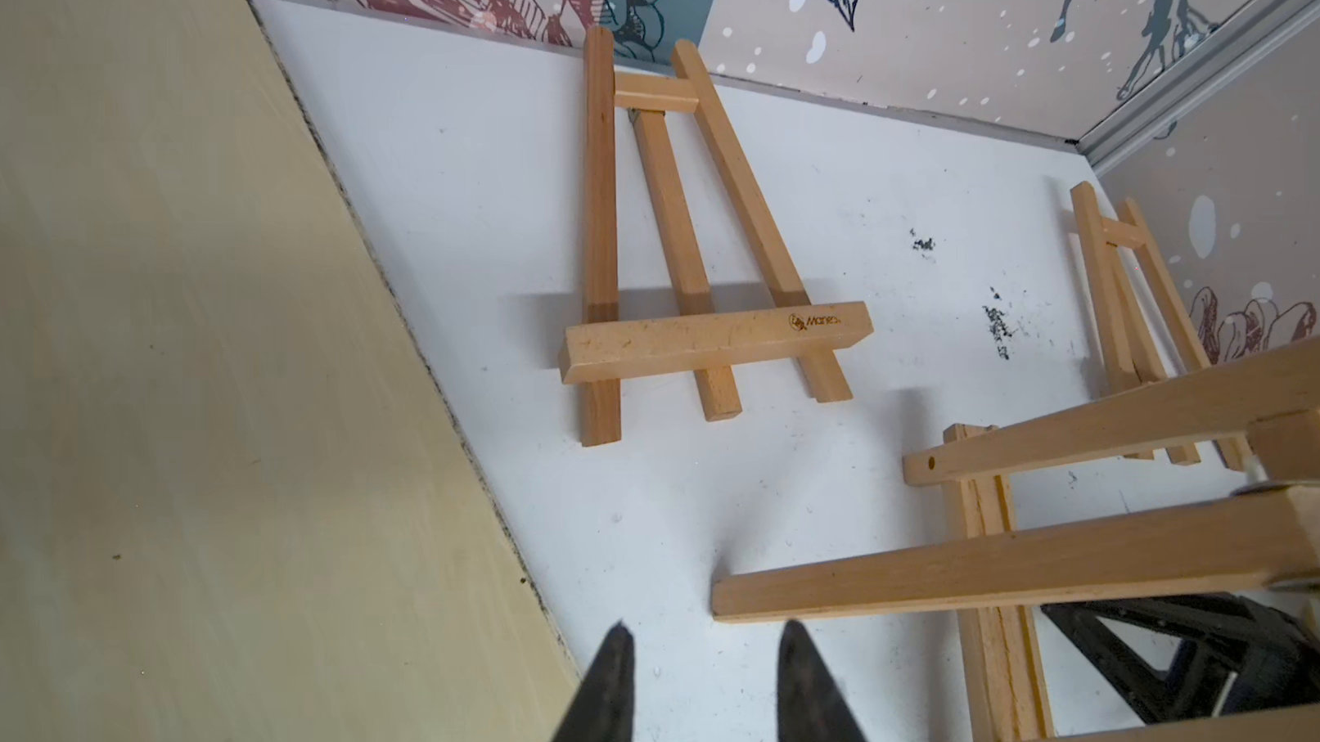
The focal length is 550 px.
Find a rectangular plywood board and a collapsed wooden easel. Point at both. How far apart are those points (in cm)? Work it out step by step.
Rectangular plywood board: at (240, 636), depth ≈ 19.9 cm
Collapsed wooden easel: at (703, 343), depth ≈ 29.5 cm
Offset in the image plane ≈ 19.4 cm
Depth offset = 29.5 − 19.9 = 9.6 cm
Total distance = √(offset in the image plane² + depth offset²) = √(19.4² + 9.6²) = 21.6 cm
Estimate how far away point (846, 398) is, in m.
0.355
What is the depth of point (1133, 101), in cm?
66.9
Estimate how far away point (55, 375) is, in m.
0.208
